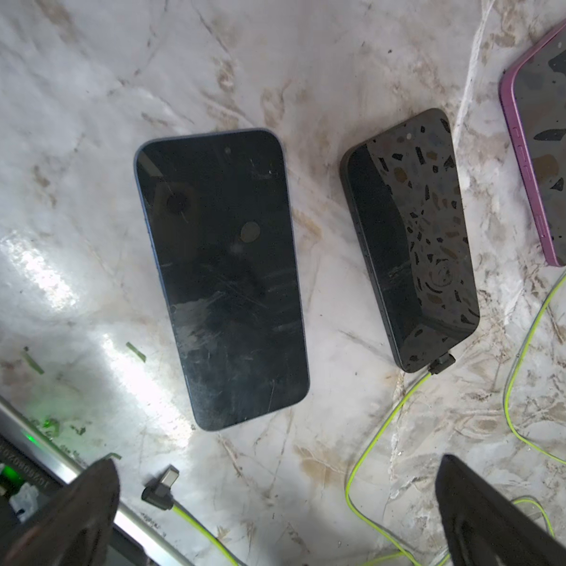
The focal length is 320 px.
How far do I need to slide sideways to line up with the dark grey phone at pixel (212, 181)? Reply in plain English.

Approximately 3.1 cm to the left.

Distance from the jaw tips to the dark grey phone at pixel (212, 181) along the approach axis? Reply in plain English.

Roughly 9.5 cm.

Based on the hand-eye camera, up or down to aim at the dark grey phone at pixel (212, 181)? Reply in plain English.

Up, in the camera frame.

